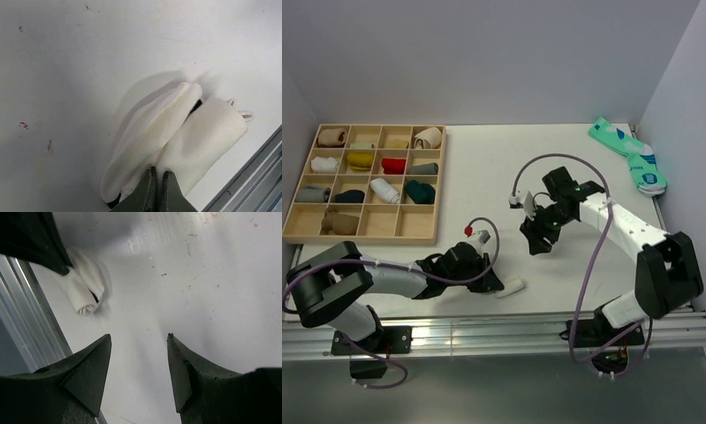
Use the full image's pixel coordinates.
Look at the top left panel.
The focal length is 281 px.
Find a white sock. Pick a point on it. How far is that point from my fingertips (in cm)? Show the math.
Where the fingertips would meet: at (161, 177), depth ≈ 14.9 cm
White sock: at (181, 138), depth ≈ 15.1 cm
Forward = object depth - fingertip depth = 15.1 - 14.9 = 0.2 cm
Right of the fingertips ≈ 1.1 cm
Down from the fingertips ≈ -2.0 cm
Straight-line distance = sqrt(forward^2 + right^2 + down^2) = sqrt(0.2^2 + 1.1^2 + (-2.0)^2) = 2.3 cm
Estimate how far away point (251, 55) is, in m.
0.213
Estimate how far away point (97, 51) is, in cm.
12.6
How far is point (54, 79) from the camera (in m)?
0.116
